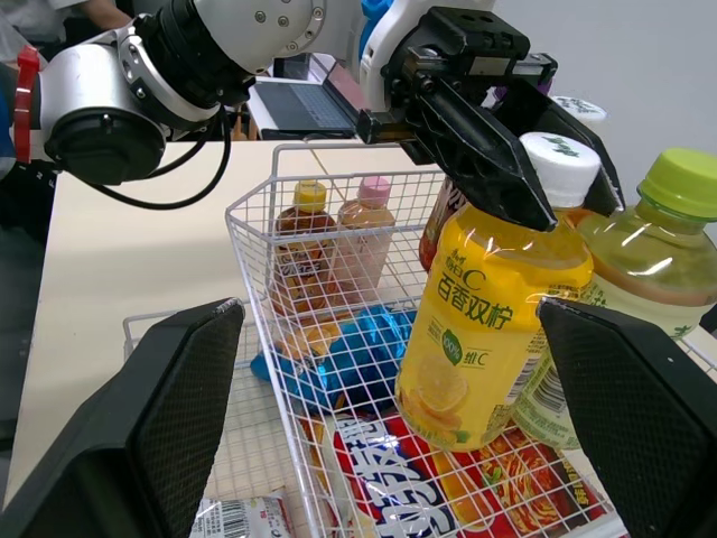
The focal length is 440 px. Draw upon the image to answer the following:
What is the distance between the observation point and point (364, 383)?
319mm

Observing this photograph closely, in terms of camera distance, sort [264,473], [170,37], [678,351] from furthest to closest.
[264,473] > [170,37] > [678,351]

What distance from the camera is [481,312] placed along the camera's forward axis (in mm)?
171

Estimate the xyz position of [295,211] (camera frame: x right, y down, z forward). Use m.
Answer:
(-0.063, -0.056, 0.405)

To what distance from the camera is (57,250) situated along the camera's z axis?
493 mm

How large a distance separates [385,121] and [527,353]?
0.110m

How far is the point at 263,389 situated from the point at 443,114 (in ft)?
1.036

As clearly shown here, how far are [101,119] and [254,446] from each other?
0.262 m

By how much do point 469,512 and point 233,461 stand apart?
185mm

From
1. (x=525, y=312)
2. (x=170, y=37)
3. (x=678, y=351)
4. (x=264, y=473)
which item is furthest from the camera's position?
(x=264, y=473)

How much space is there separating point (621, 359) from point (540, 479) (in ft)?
0.857

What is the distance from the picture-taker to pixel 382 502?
0.267 meters

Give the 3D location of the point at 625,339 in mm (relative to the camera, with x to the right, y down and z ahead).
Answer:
(44, 11, 73)

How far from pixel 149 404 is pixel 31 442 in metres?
0.366

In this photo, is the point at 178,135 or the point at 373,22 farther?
the point at 178,135

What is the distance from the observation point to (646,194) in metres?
0.170

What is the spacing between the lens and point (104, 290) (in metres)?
0.456

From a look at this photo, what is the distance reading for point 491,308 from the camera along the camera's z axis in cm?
16.7

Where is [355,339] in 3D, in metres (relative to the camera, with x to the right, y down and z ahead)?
(-0.006, 0.052, 0.340)

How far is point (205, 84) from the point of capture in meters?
0.251

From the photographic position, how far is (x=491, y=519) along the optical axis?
0.883 feet

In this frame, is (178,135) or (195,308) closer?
(195,308)

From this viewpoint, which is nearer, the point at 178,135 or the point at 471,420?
the point at 471,420
